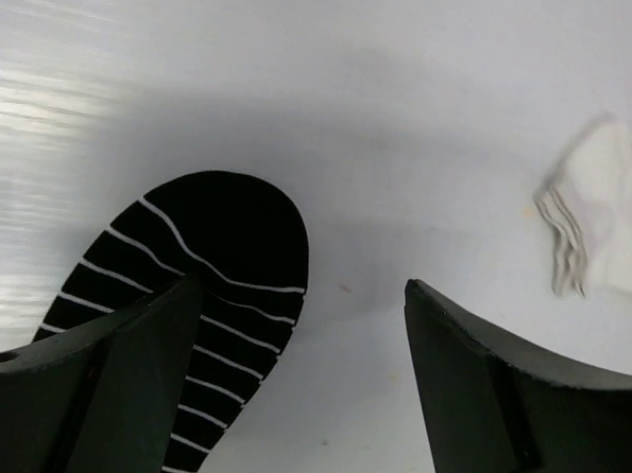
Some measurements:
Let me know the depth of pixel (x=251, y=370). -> 6.4 in
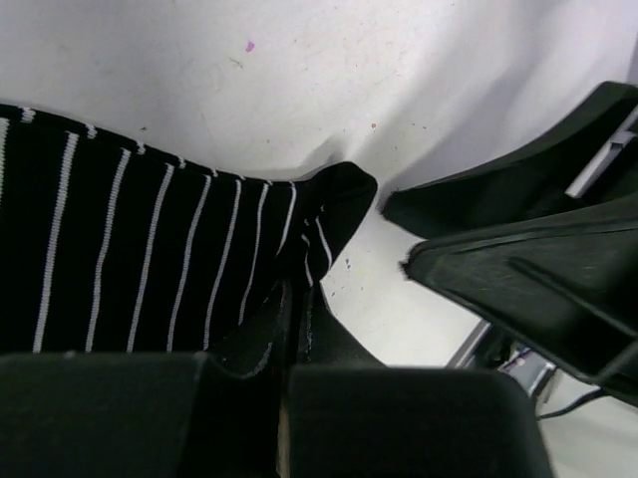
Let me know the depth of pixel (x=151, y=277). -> 4.3 in
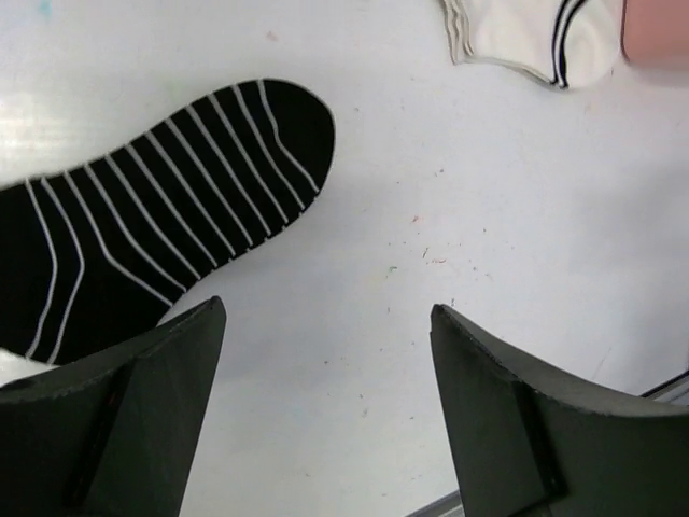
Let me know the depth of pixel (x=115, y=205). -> 8.0 in
